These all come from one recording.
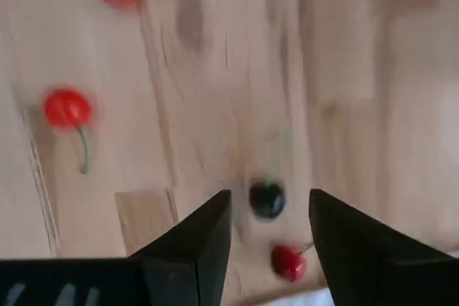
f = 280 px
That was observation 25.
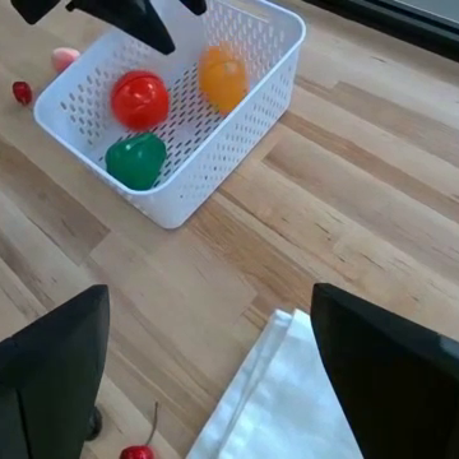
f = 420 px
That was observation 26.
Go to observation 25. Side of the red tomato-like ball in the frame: left.
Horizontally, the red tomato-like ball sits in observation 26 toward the left.
